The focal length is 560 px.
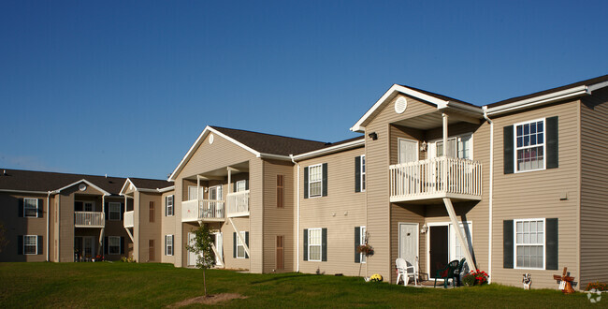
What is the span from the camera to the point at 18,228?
3819 centimetres

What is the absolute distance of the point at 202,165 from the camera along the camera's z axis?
97.1ft

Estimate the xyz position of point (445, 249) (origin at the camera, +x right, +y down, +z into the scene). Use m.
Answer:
(4.92, 3.30, 19.34)

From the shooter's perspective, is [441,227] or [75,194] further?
[75,194]

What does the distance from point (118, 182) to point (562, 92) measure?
37.9 m

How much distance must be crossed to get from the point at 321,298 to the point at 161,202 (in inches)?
984

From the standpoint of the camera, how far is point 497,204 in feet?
55.3

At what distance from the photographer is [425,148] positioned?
19.6 m

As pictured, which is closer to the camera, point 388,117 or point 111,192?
point 388,117

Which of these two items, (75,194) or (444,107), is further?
(75,194)

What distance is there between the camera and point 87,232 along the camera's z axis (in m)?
41.6

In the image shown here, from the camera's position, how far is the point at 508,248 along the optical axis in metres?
16.2

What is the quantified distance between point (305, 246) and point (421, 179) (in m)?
8.68

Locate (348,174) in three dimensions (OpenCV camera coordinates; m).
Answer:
(1.82, 0.82, 22.77)

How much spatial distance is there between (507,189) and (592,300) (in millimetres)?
4546

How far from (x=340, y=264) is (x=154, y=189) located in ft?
64.2

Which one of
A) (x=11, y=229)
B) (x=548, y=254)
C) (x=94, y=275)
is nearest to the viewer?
(x=548, y=254)

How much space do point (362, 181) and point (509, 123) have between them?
6878mm

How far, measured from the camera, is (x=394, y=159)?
61.9ft

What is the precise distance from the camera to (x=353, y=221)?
2233 cm

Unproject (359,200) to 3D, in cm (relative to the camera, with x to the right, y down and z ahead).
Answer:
(221, 184, 2208)

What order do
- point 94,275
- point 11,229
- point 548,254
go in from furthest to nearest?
point 11,229
point 94,275
point 548,254

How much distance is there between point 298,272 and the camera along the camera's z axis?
79.3 ft
